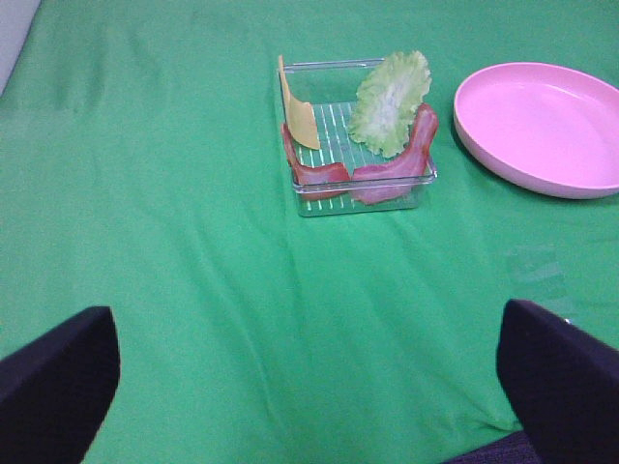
Advance the TCP 16 cm along its approach direction: would it remain short of the bacon at x=409, y=164? Return JSON.
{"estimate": true}
State the lateral offset of the bacon at x=409, y=164 with respect to the gripper tips. Measure in centimeters. Return JSON. Use signs: + is right.
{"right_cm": 10.6}
